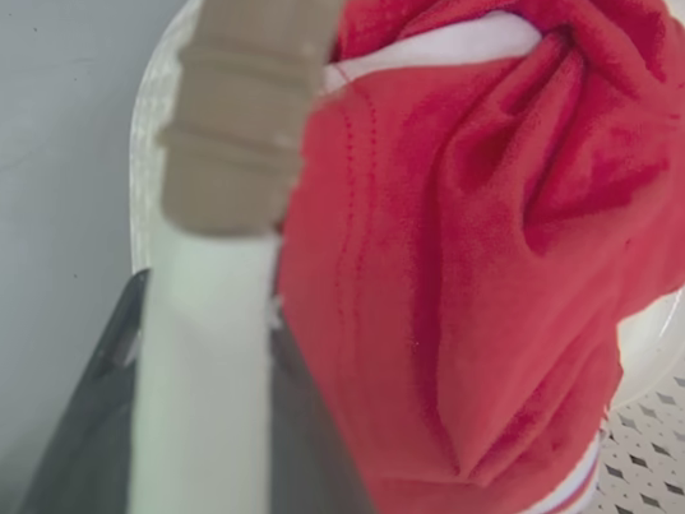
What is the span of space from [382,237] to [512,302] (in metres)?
0.03

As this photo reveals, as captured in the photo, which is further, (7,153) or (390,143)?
(7,153)

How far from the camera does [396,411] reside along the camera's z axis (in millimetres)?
142

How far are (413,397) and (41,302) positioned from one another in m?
0.38

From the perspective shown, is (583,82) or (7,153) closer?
(583,82)

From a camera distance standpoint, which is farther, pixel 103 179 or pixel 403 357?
pixel 103 179

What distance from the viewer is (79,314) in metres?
0.45

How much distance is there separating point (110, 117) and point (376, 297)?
35.0cm

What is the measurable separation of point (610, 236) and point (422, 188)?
0.04 m

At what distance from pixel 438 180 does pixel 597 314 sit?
0.05 m

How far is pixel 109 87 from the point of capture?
0.42 m

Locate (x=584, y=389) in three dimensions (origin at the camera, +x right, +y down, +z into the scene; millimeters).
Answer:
(60, 34, 174)

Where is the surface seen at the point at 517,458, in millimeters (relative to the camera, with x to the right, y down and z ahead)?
(42, 50, 166)

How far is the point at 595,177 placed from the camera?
0.15 meters

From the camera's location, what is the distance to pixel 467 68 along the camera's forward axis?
0.15m

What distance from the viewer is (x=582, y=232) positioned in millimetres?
145

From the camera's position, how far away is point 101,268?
448 millimetres

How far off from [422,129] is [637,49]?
0.06 meters

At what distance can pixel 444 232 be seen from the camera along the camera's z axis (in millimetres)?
140

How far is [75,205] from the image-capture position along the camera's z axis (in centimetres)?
43.0

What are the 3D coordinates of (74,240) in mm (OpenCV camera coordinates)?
(-196, -12, 435)
